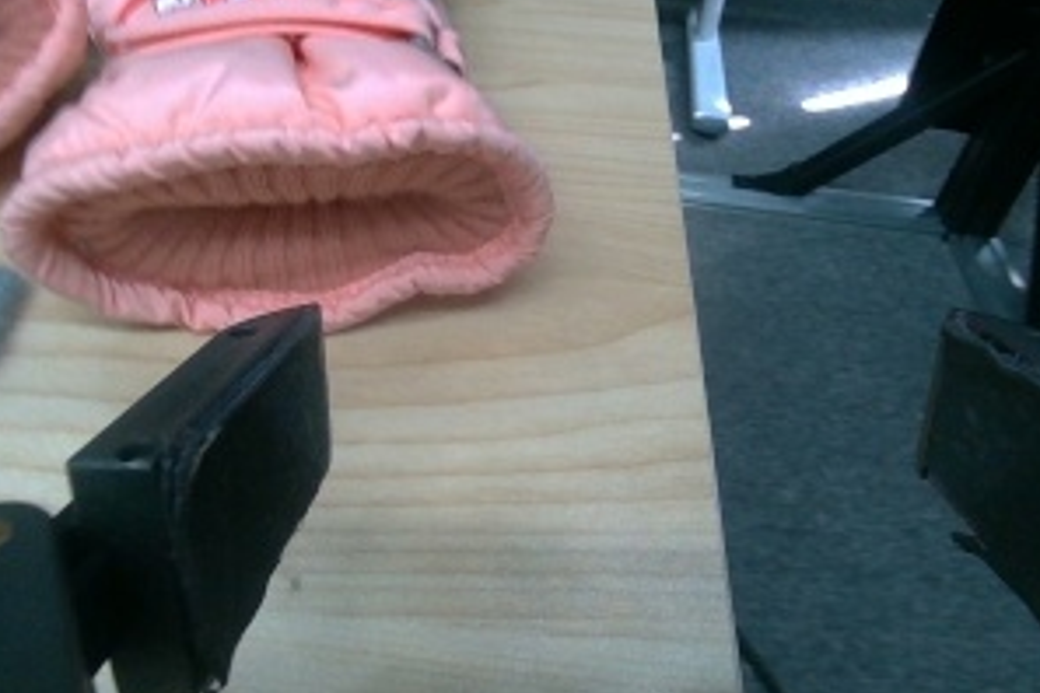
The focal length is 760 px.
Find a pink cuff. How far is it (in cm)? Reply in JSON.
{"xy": [278, 166], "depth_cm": 13.5}
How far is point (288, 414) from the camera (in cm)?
8.4
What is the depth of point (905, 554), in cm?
82.7
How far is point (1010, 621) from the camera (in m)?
0.78
